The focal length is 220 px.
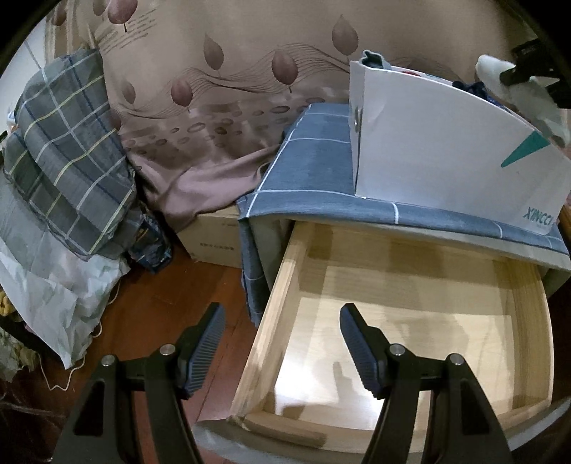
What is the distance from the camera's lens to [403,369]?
6.1cm

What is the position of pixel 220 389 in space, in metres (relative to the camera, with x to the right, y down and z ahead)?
(-0.159, 0.369, 0.463)

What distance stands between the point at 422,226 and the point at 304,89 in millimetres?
421

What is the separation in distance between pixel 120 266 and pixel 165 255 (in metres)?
0.188

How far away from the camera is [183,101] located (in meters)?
0.428

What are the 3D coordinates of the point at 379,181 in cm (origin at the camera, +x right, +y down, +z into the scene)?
(8.1, -5.4, 16.6)

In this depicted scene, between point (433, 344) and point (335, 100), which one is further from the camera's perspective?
point (335, 100)

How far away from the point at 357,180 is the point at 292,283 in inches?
4.77

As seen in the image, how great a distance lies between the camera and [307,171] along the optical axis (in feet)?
0.721

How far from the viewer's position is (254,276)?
0.923ft

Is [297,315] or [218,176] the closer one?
[297,315]

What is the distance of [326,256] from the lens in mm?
313

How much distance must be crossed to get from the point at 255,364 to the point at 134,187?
0.680m

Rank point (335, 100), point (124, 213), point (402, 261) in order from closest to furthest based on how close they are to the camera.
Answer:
1. point (402, 261)
2. point (335, 100)
3. point (124, 213)

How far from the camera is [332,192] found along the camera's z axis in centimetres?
18.8

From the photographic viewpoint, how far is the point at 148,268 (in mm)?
715

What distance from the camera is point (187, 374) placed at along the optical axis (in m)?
0.065

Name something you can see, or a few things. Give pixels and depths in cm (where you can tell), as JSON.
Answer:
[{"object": "wooden floor", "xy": [161, 303], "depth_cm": 63.7}, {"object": "wooden drawer", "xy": [282, 286], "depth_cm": 21.2}, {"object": "cardboard box", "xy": [214, 236], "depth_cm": 58.4}, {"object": "leaf-printed curtain", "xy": [232, 107], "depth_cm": 43.8}, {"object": "held underwear", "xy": [518, 89]}]
